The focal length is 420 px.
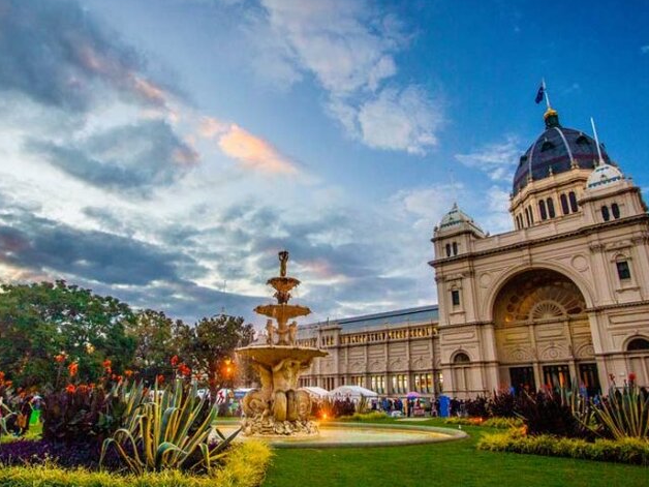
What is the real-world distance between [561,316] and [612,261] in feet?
21.8

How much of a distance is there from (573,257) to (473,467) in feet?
112

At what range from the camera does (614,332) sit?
34290 millimetres

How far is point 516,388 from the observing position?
4003cm

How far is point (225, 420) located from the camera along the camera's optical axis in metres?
25.5

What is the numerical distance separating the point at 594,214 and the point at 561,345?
11.9 m

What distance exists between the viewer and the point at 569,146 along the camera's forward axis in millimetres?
52500

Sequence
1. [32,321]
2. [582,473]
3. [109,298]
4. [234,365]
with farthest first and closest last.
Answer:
[234,365] → [109,298] → [32,321] → [582,473]

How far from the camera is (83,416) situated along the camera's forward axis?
26.4ft

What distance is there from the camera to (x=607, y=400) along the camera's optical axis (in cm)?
1224

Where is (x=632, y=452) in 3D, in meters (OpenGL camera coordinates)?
(7.18, -4.90, -10.19)

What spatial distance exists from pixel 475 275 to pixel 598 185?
13.1 m

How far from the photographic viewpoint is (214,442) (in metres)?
9.27

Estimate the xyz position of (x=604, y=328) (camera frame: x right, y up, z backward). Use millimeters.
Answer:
(22261, -6825, -34797)

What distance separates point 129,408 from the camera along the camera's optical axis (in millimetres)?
7752

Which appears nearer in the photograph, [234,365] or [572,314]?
[572,314]

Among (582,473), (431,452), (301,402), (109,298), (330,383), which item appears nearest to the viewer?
(582,473)

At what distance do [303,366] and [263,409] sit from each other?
83.7 inches

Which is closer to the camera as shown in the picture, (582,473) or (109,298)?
(582,473)

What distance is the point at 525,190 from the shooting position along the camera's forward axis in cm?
5189

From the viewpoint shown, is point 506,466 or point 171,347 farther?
point 171,347

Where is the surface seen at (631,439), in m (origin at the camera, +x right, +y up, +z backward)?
(7.46, -4.80, -10.61)

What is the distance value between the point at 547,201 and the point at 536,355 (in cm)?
1987
